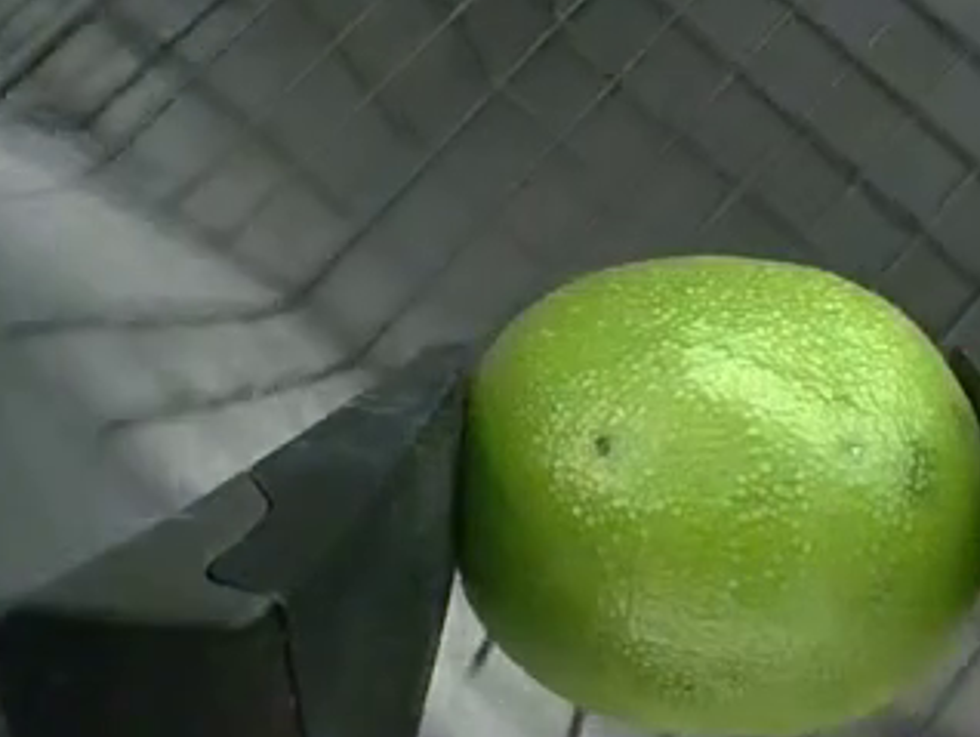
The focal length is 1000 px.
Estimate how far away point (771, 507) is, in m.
0.084
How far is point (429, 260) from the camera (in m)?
0.297
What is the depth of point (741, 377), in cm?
8.9
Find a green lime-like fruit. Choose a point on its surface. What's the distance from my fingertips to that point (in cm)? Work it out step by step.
Where the fingertips would meet: at (740, 405), depth ≈ 10.9 cm
Green lime-like fruit: at (725, 470), depth ≈ 8.5 cm
Forward = object depth − fingertip depth = 8.5 − 10.9 = -2.4 cm
Right of the fingertips ≈ -0.4 cm
Down from the fingertips ≈ 0.1 cm
Straight-line distance = √(forward² + right² + down²) = √((-2.4)² + (-0.4)² + 0.1²) = 2.4 cm
